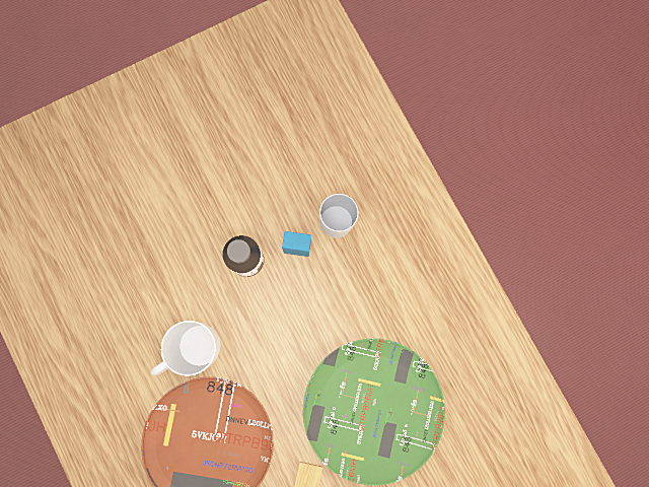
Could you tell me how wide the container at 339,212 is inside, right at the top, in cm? 5.2
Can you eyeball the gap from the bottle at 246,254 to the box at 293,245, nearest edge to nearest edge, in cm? 3.0
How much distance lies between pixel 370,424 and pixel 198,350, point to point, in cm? 27.6
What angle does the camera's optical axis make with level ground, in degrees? 82
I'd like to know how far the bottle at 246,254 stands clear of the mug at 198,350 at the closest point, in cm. 8.2
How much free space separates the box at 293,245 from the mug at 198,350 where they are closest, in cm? 14.9
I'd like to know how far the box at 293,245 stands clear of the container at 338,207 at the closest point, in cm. 2.2
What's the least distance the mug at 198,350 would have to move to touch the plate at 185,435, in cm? 1.3
